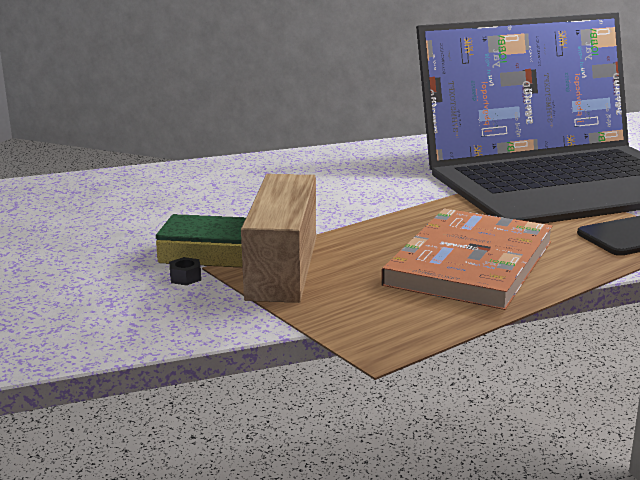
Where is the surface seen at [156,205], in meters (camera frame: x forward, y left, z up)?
(1.202, 0.211, 0.044)

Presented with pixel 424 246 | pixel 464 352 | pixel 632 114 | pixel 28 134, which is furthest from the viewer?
pixel 28 134

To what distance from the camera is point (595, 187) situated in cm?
121.2

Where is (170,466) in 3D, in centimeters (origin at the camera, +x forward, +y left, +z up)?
(198.7, 31.8, -48.2)

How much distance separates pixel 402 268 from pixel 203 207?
33.9 centimetres

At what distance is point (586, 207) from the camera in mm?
1144

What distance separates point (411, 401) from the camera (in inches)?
87.23

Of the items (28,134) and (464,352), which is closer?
(464,352)

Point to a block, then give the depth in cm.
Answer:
(279, 238), 90.7 cm

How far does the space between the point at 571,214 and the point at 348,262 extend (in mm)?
301

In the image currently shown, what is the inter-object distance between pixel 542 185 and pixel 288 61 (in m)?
2.492

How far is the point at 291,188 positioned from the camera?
3.325 ft

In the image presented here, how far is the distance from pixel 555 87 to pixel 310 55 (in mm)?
2293

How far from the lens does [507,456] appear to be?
6.599ft

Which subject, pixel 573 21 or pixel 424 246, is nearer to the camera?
pixel 424 246

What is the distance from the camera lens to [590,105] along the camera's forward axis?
136.1cm

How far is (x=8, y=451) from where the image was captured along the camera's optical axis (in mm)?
2041

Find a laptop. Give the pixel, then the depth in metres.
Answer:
(530, 116), 1.333 metres

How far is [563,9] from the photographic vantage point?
311.9 centimetres
